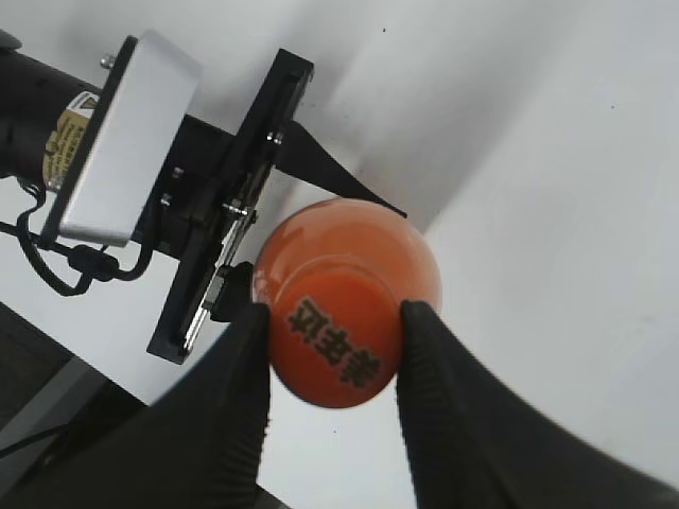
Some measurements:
- shallower of the surface at 236,246 and the surface at 620,239: the surface at 236,246
- est. distance the surface at 620,239 to the cap at 336,335: 0.284 m
- nearer to lens (the surface at 315,174 / the cap at 336,335): the cap at 336,335
- straight-line distance the surface at 468,483 to the surface at 498,156: 0.289 m
- the surface at 522,91 depth: 0.329 m
